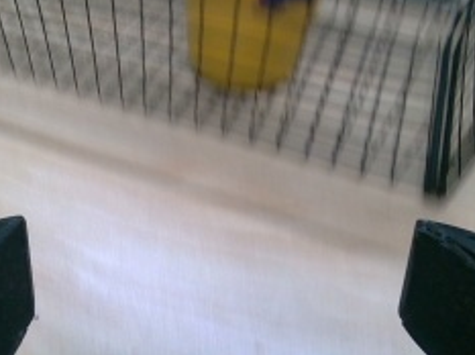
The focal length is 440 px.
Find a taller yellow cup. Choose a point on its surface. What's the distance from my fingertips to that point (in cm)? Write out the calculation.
Where the fingertips would meet: pixel (213, 250), depth ≈ 11.2 cm
Taller yellow cup: pixel (247, 35), depth ≈ 20.2 cm
Ahead = object depth - fingertip depth = 20.2 - 11.2 = 9.0 cm
Right of the fingertips ≈ 2.3 cm
Down from the fingertips ≈ -9.3 cm
Distance = √(ahead² + right² + down²) = √(9.0² + 2.3² + (-9.3)²) = 13.1 cm
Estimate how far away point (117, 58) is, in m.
0.25
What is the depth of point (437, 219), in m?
0.18
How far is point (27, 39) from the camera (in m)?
0.27
